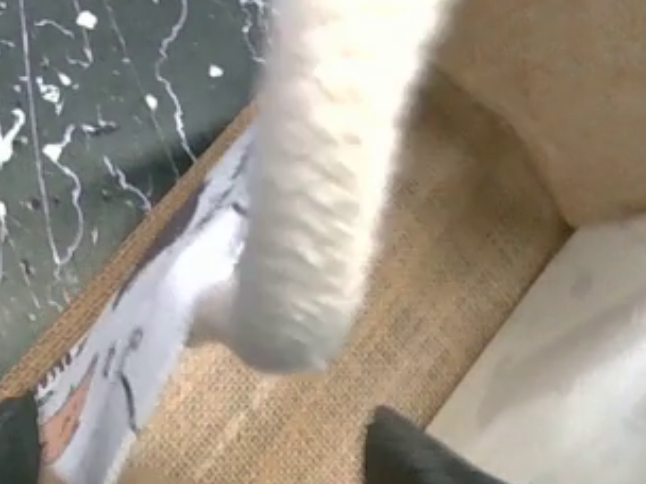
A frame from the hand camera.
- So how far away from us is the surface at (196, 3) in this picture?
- roughly 30.7 cm
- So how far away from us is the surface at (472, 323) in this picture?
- roughly 32.8 cm
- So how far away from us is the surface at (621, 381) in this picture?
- roughly 24.9 cm
